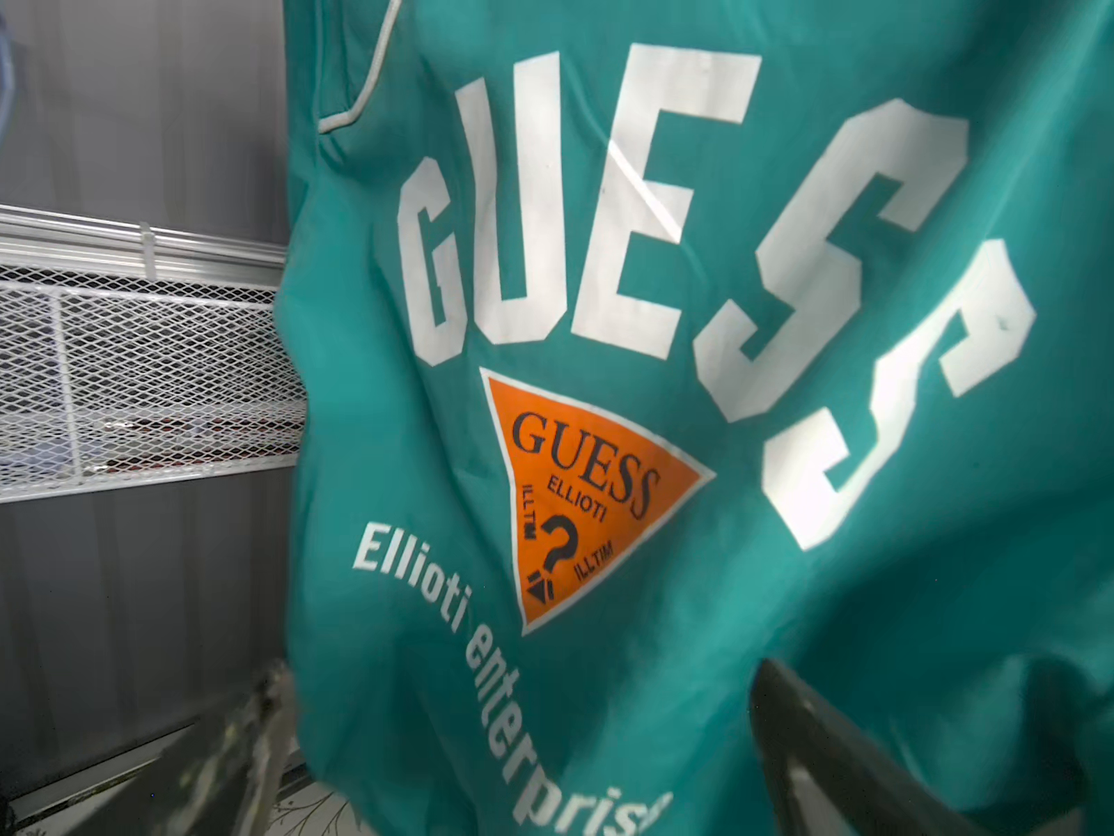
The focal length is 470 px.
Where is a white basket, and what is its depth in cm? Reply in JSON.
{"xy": [83, 361], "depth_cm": 26.2}
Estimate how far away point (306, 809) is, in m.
0.449
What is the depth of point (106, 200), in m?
0.306
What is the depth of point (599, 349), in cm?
15.7
